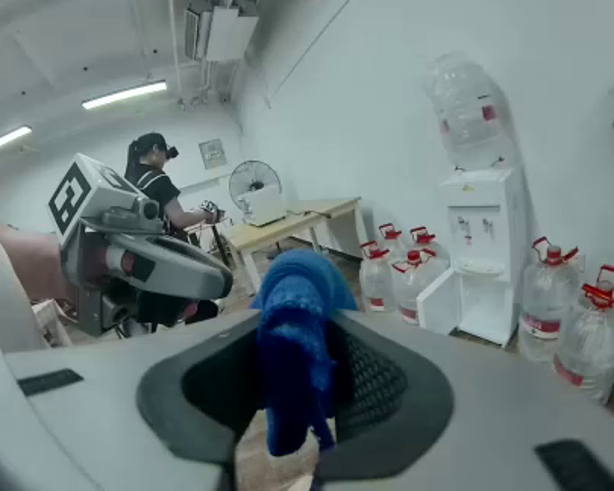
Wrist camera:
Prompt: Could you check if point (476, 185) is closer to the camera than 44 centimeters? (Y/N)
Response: N

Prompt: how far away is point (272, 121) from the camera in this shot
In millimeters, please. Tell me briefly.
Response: In this image, the depth of point (272, 121) is roughly 2851 millimeters.

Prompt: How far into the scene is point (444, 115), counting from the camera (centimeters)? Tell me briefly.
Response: Point (444, 115) has a depth from the camera of 79 centimeters.

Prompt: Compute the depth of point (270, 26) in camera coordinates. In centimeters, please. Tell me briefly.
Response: The distance between the lens and point (270, 26) is 189 centimeters.

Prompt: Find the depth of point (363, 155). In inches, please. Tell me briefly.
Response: The camera sees point (363, 155) at a depth of 66 inches.

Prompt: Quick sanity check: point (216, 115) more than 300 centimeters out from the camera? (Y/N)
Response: Y

